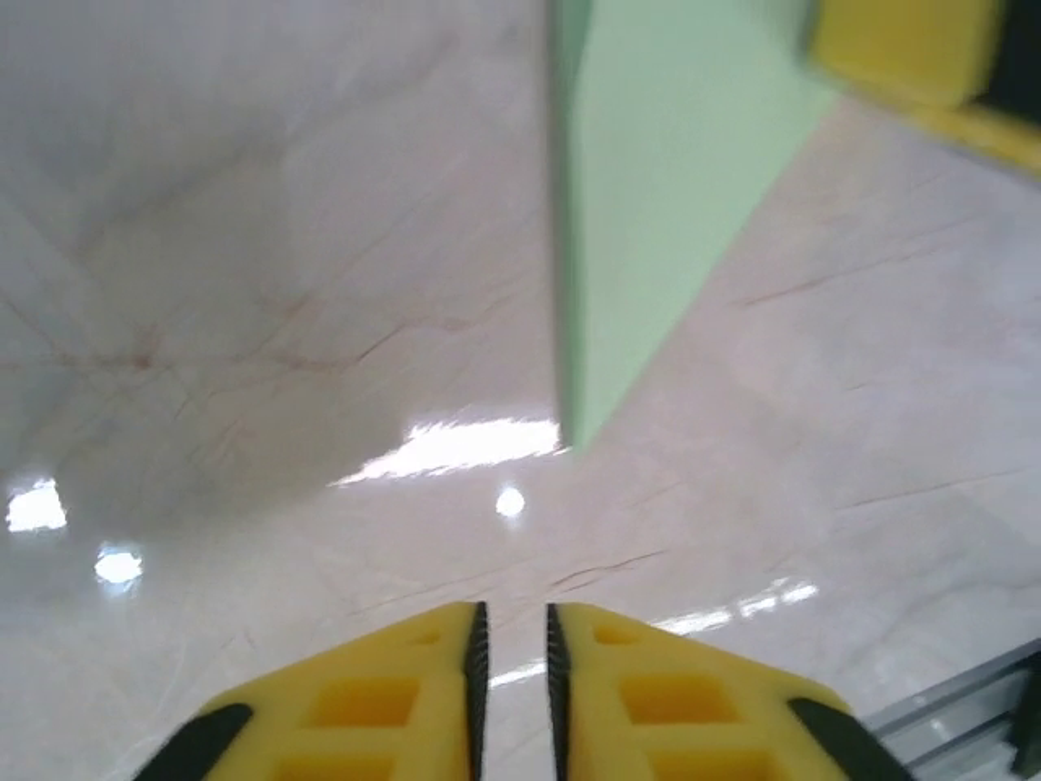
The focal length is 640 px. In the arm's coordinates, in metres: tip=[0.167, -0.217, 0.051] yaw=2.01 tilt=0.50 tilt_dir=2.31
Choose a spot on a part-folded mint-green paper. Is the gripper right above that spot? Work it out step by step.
Part-folded mint-green paper: pixel (688, 98)
Spot straight below the gripper: (423, 519)
Gap right in the picture ≈ 0.058 m
Gap up in the picture ≈ 0.079 m
Picture right, in the arm's axes = (cos(yaw), sin(yaw)) = (cos(2.01), sin(2.01)) = (-0.425, 0.905)
Picture up, in the arm's axes = (-sin(yaw), cos(yaw)) = (-0.905, -0.425)
Move = gap right × picture right + gap up × picture up = 0.058 × (-0.425, 0.905) + 0.079 × (-0.905, -0.425) = (-0.096, 0.019) m
Target = tip + move = (0.167, -0.217) + (-0.096, 0.019) = (0.071, -0.198) m
Distance to move = √((-0.096)² + 0.019²) = 0.098 m
Lined up (within 0.02 m)? 0.098 ≥ 0.02, so no
